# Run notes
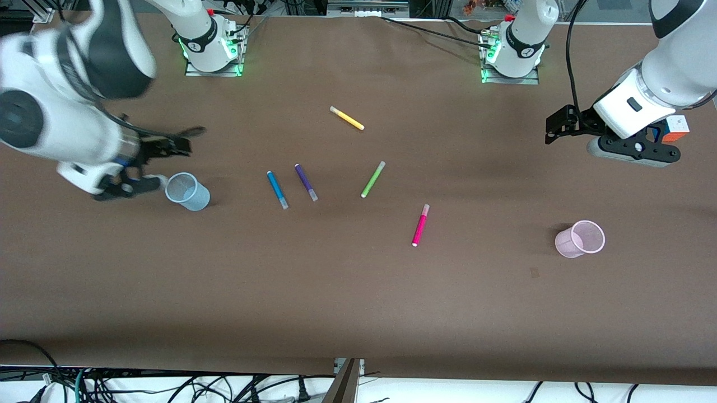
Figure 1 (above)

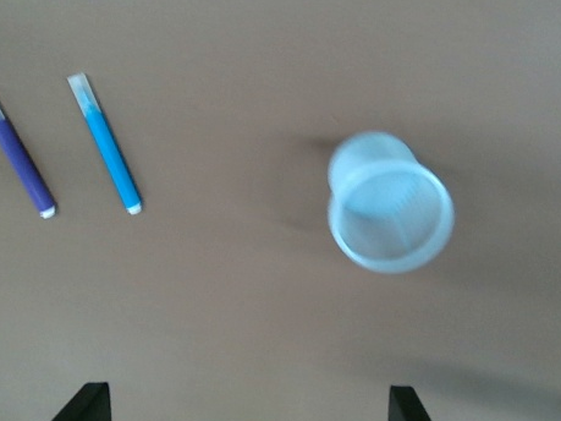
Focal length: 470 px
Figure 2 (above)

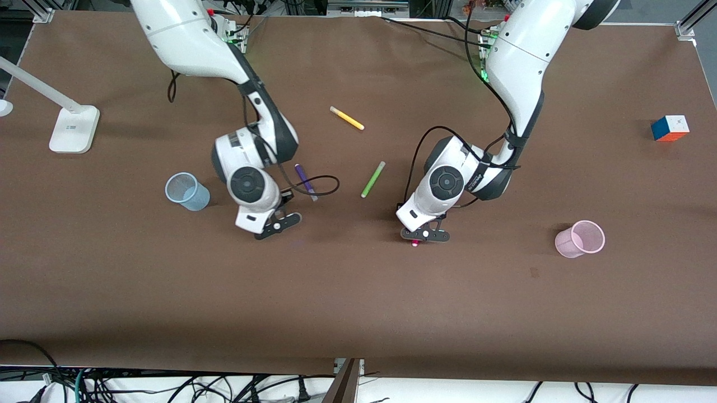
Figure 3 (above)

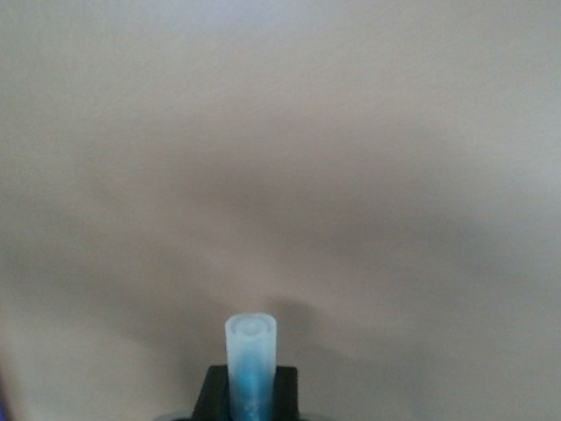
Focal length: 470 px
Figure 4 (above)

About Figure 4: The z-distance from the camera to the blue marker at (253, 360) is 141mm.
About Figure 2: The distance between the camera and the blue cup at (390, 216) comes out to 448mm.
